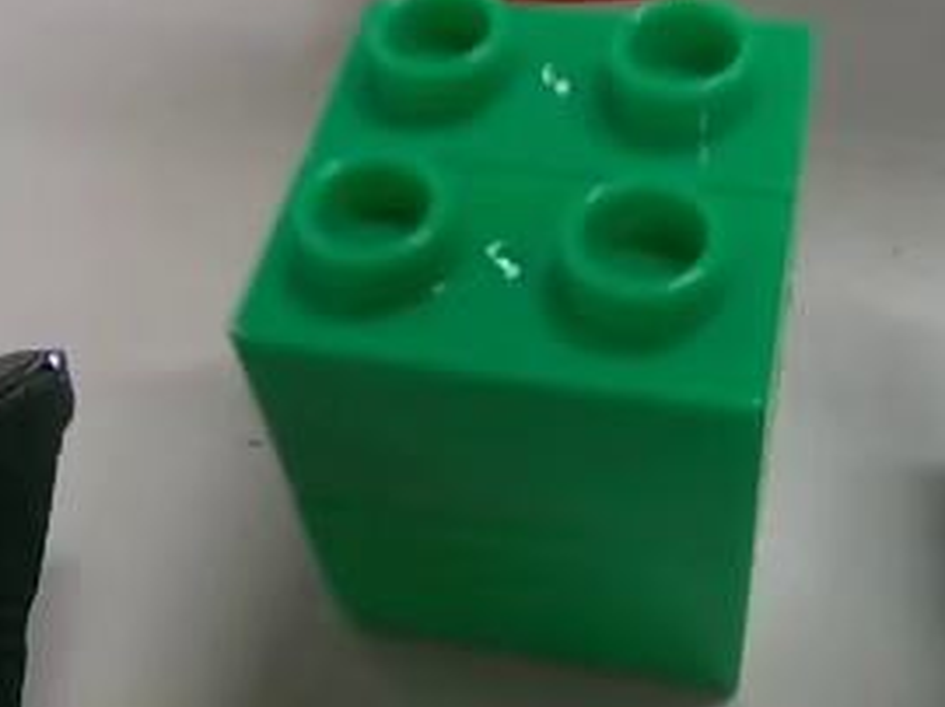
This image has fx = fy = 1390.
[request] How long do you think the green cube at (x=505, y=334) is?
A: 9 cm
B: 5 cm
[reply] B
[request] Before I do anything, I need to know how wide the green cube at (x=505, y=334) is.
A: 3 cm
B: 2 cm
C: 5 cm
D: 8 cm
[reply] A
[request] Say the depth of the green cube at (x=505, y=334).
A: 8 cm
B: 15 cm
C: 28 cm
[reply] A
